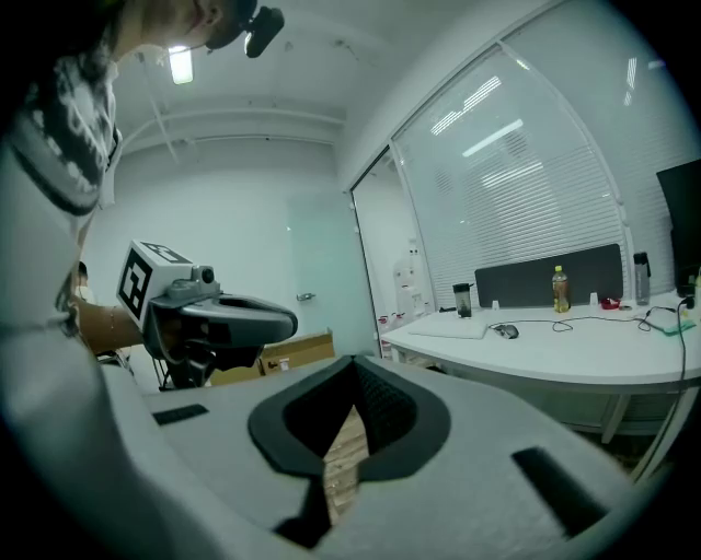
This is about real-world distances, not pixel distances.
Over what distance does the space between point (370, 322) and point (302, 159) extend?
2.532 m

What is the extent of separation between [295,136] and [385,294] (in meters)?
2.855

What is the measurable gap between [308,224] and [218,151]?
187.5cm

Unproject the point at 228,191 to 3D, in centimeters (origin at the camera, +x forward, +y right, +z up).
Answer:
(170.2, -158.5, 107.0)

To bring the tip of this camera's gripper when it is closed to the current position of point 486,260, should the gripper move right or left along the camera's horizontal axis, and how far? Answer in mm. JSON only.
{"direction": "right", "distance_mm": 833}

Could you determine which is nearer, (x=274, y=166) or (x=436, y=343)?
(x=436, y=343)

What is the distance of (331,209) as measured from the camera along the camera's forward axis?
2.105 metres

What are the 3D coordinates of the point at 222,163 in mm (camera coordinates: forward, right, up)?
(1698, -1805, 1567)

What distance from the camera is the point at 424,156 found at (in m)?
1.096

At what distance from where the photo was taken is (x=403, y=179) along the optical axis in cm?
130.8

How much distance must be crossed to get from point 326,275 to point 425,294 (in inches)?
60.35

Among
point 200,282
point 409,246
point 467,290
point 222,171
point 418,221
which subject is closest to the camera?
point 200,282

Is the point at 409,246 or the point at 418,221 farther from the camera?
the point at 409,246

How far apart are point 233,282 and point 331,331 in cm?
122.9

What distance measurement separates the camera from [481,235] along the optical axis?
33.37 inches

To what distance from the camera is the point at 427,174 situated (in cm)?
110.9

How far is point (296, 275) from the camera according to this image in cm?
188.0

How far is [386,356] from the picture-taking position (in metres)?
2.030

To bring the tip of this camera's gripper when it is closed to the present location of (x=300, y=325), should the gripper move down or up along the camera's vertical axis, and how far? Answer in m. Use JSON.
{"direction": "down", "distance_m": 0.538}

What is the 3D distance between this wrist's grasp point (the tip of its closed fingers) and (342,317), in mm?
1926

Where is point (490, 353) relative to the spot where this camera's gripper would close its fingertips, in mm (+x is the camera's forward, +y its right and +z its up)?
(305, 459, -205)

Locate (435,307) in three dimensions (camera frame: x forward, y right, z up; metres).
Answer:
(1.201, 0.661, -0.262)

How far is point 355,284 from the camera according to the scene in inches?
81.29

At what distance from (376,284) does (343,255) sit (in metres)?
0.752

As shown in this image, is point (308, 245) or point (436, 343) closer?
point (436, 343)

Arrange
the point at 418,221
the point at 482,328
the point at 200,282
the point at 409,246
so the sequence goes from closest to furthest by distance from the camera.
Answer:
the point at 200,282, the point at 482,328, the point at 418,221, the point at 409,246

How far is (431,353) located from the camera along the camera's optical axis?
579mm
